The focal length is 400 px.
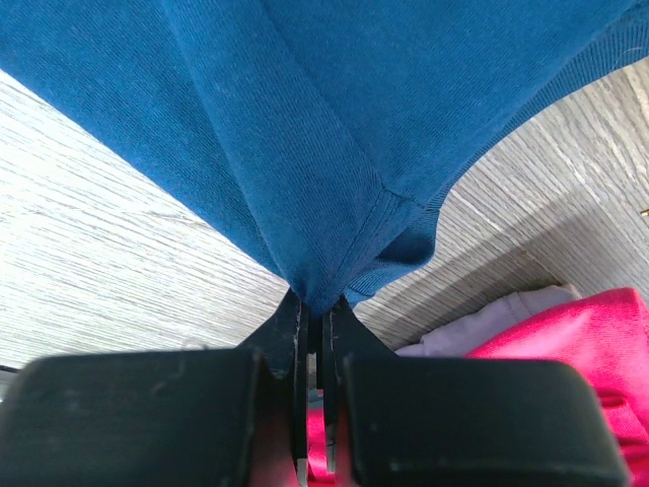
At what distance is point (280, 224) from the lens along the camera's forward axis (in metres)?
0.134

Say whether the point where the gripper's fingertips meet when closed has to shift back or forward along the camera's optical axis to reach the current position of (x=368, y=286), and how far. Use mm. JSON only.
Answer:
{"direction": "forward", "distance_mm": 27}

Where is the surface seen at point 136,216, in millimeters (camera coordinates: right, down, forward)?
(-70, -10, 147)

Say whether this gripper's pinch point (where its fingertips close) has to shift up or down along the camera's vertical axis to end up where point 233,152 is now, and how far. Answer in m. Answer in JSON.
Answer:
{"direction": "up", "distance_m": 0.046}

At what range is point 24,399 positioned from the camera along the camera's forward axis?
0.105 ft

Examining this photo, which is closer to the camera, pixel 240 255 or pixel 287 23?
pixel 287 23

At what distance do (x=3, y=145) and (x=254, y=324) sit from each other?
12.6cm

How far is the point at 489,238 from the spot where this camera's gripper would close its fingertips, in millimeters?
82

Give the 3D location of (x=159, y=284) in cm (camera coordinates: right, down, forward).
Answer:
(-7.4, 1.8, 17.6)

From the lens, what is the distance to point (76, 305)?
0.180 metres

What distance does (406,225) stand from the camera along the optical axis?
156mm

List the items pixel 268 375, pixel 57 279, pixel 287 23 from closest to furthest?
pixel 268 375 → pixel 287 23 → pixel 57 279

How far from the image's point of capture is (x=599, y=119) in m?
0.136

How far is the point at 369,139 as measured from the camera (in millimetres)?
132

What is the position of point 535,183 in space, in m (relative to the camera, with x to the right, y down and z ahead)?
(0.082, -0.023, 0.154)

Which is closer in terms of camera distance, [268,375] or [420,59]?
[268,375]

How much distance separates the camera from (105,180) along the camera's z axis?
0.134m

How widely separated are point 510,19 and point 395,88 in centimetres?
3.6

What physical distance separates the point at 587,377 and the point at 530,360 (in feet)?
0.500

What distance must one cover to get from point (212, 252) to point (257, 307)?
0.044m

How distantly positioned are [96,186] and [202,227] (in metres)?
0.038

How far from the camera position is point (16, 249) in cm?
15.2

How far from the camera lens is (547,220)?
170 millimetres

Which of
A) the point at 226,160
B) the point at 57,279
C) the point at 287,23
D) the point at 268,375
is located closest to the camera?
the point at 268,375

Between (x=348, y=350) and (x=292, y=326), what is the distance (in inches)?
0.78

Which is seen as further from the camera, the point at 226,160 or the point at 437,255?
the point at 437,255

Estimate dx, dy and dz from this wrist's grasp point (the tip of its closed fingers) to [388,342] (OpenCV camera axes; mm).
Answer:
(39, 40, 81)
